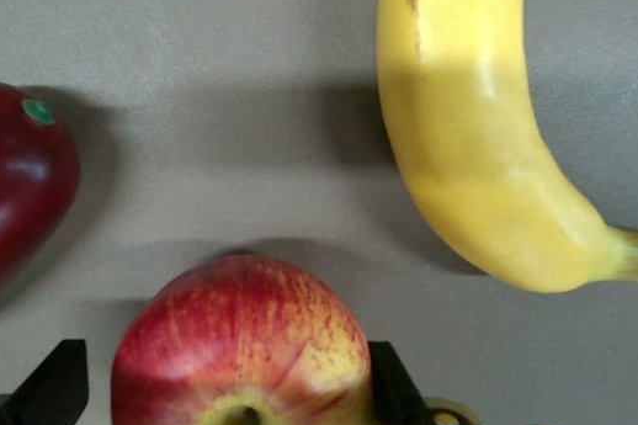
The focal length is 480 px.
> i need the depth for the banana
13.0cm
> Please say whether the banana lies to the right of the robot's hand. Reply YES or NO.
YES
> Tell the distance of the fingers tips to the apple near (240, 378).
5.4cm
